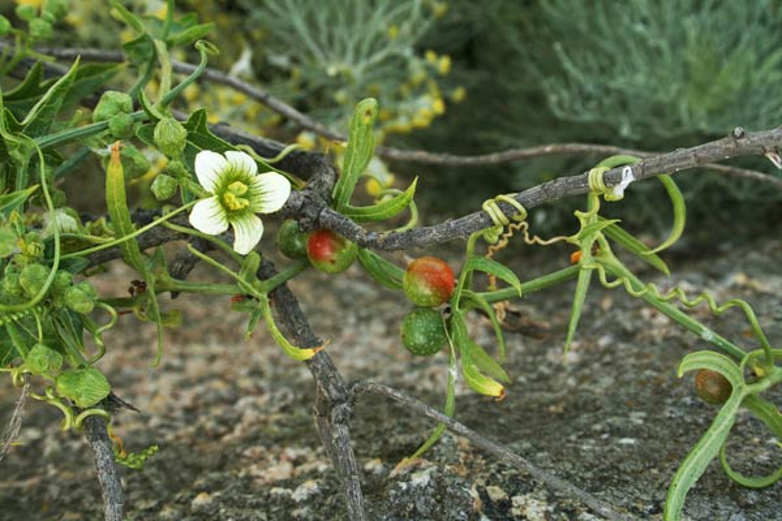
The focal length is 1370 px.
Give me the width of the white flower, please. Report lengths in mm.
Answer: About 17 mm
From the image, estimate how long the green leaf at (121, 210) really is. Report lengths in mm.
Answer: About 21 mm
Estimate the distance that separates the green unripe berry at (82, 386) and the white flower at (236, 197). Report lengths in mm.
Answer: About 39 mm
